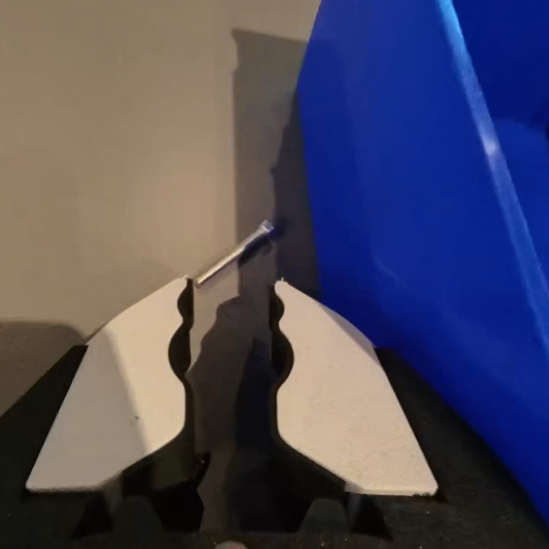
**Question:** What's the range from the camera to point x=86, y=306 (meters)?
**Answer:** 0.140 meters, roughly.

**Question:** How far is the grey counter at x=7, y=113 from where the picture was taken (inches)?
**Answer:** Approximately 6.6 inches.

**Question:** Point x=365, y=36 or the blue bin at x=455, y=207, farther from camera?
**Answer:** Point x=365, y=36 is further away.

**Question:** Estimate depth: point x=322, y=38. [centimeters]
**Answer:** I'd say 18.5 centimeters.

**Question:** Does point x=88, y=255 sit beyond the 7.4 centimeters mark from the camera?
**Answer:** yes

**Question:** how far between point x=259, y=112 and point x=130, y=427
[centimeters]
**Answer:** That's roughly 19.4 centimeters.

